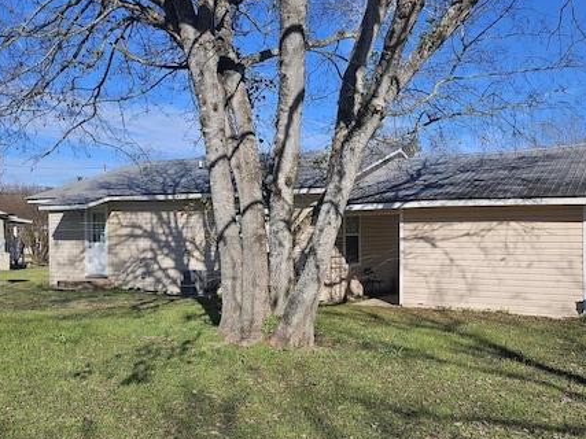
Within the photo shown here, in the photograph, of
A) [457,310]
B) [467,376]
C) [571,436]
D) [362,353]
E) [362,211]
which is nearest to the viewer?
[571,436]

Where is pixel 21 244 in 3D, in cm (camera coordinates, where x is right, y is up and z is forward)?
(-1527, -148, 3103)

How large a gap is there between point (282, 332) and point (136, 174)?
1267 cm

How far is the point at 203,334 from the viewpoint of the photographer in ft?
26.3

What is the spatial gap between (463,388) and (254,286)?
320 centimetres

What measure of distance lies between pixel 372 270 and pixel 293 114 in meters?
8.30

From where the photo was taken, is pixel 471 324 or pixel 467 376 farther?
pixel 471 324

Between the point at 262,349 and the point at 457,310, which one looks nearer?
the point at 262,349

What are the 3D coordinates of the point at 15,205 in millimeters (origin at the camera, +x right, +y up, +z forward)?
(-19810, 964, 39655)

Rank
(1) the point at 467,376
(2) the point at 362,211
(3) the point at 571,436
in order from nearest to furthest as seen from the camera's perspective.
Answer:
(3) the point at 571,436 → (1) the point at 467,376 → (2) the point at 362,211

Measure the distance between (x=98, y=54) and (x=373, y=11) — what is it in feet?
15.6

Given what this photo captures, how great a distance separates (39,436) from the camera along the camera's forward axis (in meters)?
4.23

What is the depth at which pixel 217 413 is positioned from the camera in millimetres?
4784

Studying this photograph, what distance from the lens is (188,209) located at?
1258cm

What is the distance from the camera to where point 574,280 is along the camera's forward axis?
10362mm

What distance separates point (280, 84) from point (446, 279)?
6.37 metres

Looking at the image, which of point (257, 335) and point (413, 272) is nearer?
point (257, 335)

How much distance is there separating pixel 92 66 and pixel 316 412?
23.7 ft

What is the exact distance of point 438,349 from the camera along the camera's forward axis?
744 centimetres

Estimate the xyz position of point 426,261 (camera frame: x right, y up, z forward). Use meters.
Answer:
(3.10, -0.98, 12.15)

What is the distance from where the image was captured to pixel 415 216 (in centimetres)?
1221

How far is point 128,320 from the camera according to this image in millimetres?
9536

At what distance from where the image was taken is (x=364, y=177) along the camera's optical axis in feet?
46.2
